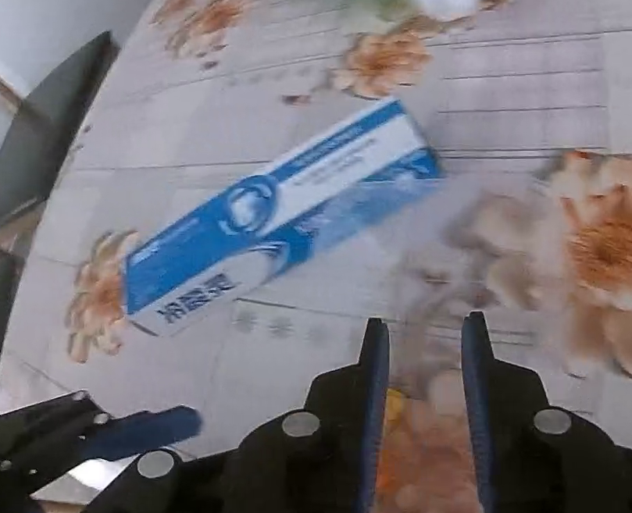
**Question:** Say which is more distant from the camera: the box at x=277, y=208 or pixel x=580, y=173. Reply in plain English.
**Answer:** The box at x=277, y=208 is the more distant one.

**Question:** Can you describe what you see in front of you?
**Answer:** A long blue and white box with Chinese characters printed on it lies at an angle on a table. The surface under it is pale, with a pattern of lines and large orange and peach flowers. Dark gripper fingers reach in from the bottom, and something dark, perhaps a chair back, is at the left edge.

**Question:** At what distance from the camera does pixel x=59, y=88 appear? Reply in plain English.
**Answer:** About 32.1 inches from the camera.

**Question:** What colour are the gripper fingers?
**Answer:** Mostly black, with some dark blue.

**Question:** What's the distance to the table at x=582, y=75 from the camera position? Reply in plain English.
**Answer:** The table at x=582, y=75 sits about 9.2 inches away.

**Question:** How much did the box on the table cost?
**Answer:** I can't tell from the photo.

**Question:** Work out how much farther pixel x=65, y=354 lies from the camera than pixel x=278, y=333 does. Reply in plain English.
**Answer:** About 3.5 inches further away.

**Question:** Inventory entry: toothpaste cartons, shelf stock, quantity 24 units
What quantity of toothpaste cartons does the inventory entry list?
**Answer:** 24 units

